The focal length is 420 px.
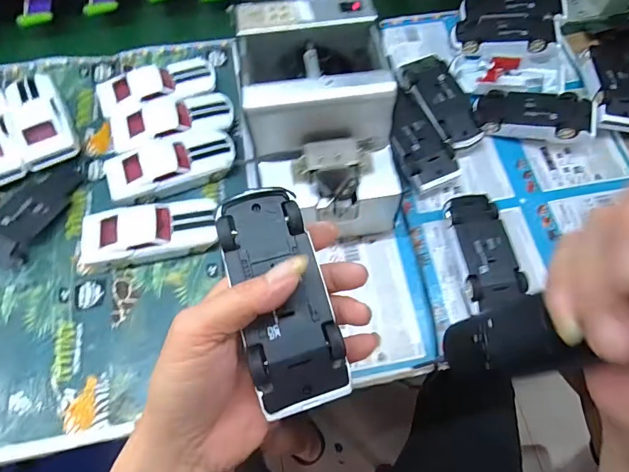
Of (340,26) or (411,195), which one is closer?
(340,26)

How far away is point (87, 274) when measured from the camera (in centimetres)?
43.0

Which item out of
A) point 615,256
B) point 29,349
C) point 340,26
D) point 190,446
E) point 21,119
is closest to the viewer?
point 615,256

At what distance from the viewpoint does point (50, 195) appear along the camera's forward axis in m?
0.458

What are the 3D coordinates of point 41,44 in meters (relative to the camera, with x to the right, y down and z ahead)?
(-0.388, -0.274, 0.629)

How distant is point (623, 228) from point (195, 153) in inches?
16.05

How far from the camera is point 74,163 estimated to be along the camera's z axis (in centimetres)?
48.2

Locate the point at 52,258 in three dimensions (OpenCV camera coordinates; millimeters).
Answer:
(-261, 23, 440)

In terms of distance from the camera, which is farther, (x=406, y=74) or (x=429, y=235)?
(x=406, y=74)

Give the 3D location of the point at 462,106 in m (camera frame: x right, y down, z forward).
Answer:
(0.166, -0.145, 0.458)

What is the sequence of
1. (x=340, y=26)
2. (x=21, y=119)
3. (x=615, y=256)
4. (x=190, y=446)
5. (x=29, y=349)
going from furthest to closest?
(x=21, y=119)
(x=29, y=349)
(x=340, y=26)
(x=190, y=446)
(x=615, y=256)

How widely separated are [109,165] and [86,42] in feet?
1.015

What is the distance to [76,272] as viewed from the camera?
1.409 ft

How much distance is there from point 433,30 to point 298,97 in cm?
32.7

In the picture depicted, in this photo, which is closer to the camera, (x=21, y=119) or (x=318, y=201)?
(x=318, y=201)

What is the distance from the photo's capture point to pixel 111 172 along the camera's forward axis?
446 millimetres

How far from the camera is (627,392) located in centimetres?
15.6

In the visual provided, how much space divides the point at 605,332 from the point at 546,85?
0.450 m

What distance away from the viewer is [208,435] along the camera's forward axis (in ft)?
0.730

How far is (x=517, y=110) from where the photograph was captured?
17.91 inches

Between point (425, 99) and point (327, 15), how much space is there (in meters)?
0.154

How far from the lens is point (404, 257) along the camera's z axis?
16.53 inches

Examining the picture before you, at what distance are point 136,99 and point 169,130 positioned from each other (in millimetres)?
59
